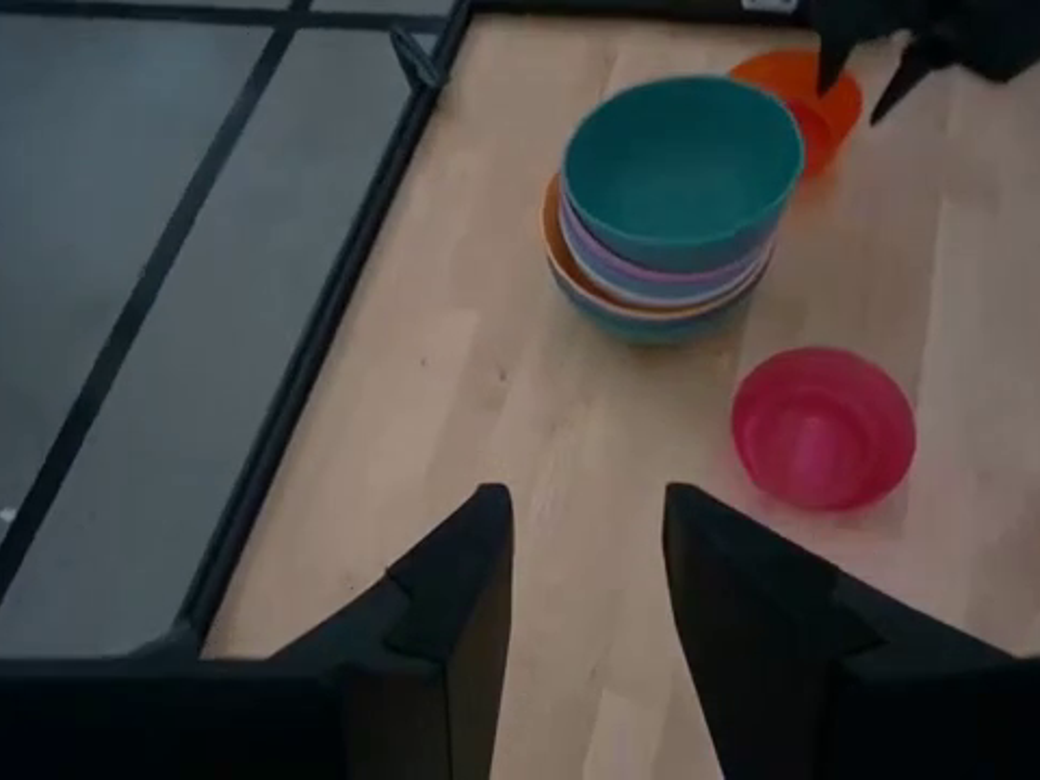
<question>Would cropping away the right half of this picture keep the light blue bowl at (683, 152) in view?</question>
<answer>No.</answer>
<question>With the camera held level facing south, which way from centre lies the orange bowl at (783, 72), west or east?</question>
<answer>West.</answer>
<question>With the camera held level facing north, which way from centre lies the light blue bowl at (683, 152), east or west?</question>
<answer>East.</answer>
